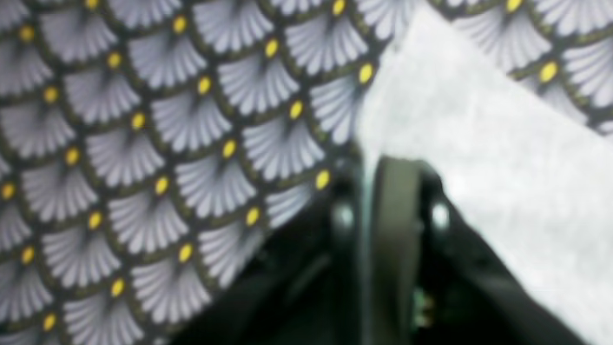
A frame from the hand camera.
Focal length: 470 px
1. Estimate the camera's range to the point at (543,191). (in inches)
5.3 in
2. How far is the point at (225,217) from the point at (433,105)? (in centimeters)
8.2 cm
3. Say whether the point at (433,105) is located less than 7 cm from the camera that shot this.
No
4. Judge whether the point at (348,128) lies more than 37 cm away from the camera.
No
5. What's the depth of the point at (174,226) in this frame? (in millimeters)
178 mm
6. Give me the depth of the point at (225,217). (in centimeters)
17.3 cm
